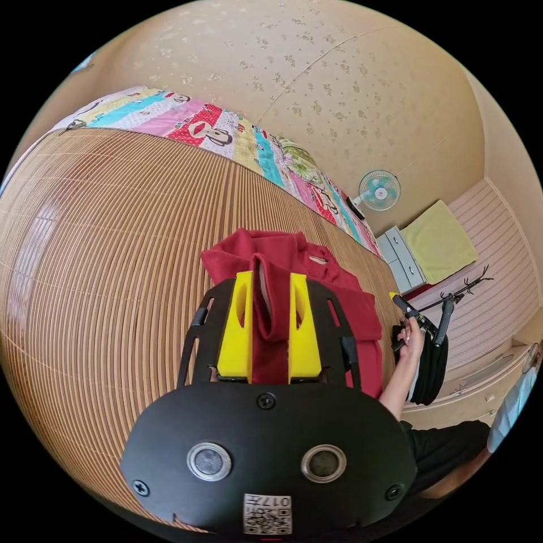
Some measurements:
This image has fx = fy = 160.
measured depth of the point at (172, 186): 26.8 centimeters
foreground pick, the point at (387, 229) vs the point at (139, 256): The point at (139, 256)
point-to-point distance the point at (133, 270)–the point at (357, 157): 184.3 centimeters
